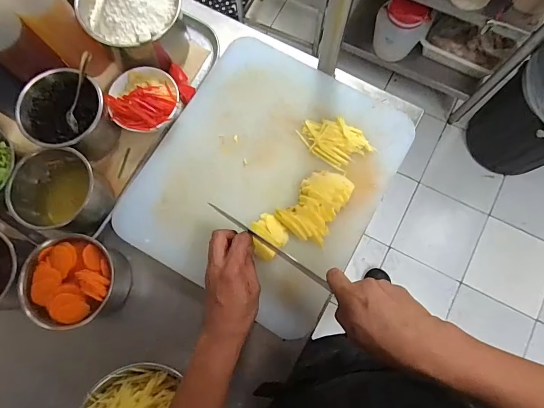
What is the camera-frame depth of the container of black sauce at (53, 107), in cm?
54.3
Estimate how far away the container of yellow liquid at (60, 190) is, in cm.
52.2
